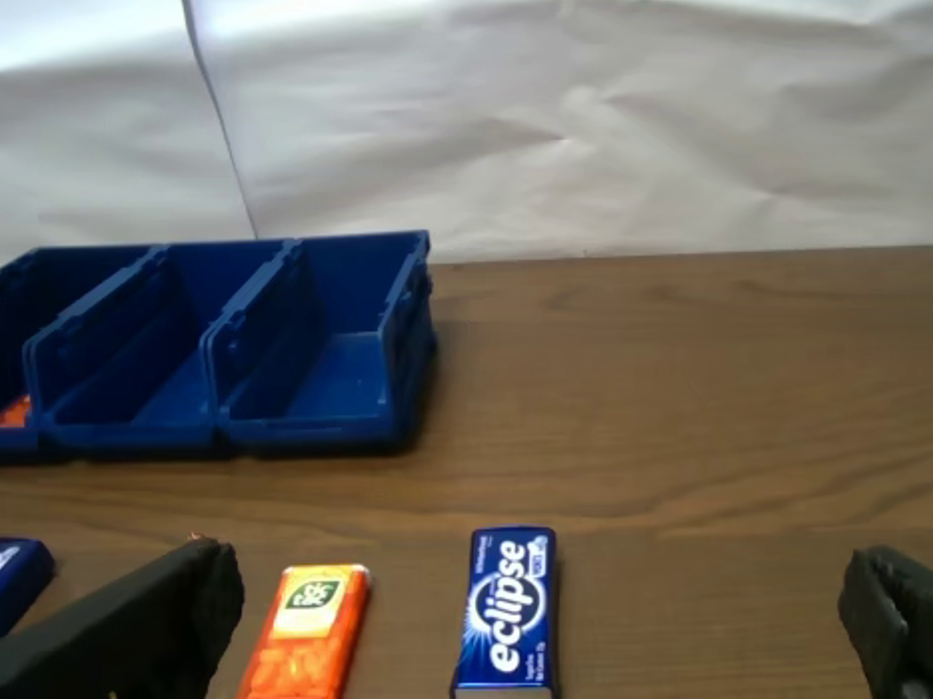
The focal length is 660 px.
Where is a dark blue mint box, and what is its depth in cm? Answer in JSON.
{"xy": [506, 668], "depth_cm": 24.2}
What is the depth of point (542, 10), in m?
0.501
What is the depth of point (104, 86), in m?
0.538
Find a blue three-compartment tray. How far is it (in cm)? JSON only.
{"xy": [170, 346], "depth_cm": 46.8}
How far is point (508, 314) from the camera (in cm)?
52.9
